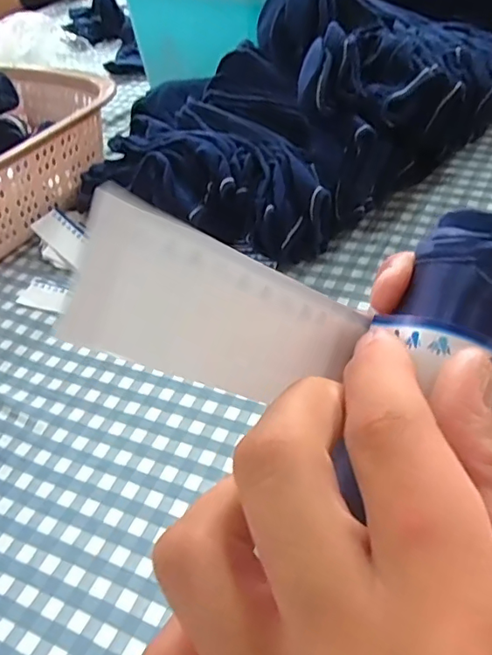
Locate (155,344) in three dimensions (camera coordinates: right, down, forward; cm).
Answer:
(-2.1, 0.4, 12.2)

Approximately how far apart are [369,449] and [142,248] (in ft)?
0.215

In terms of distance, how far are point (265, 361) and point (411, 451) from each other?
5.1 centimetres

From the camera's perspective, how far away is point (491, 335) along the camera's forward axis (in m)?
0.140

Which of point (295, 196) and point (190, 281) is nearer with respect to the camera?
point (190, 281)

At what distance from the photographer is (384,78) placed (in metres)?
0.464

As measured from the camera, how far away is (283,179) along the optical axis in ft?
1.472

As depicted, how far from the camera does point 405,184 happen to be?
582 millimetres

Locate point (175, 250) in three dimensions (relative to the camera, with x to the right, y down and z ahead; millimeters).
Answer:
(-17, -18, 124)

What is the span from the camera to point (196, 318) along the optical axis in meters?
0.128

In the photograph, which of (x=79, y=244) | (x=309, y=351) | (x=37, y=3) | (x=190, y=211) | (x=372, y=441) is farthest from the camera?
(x=37, y=3)

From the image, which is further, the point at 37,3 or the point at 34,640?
the point at 37,3

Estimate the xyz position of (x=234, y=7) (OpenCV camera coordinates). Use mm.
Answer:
(-14, -375, 644)

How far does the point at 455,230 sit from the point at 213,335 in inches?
2.88

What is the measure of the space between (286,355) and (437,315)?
41 mm

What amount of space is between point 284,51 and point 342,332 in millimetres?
447

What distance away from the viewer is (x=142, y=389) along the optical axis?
0.411 meters

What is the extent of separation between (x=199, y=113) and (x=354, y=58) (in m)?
0.149

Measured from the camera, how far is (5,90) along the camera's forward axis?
0.622 m

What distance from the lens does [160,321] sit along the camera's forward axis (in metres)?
0.123

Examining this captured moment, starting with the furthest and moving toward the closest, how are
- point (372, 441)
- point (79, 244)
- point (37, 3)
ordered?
point (37, 3) > point (79, 244) > point (372, 441)

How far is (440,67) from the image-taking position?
459 mm

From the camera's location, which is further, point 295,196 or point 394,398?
point 295,196
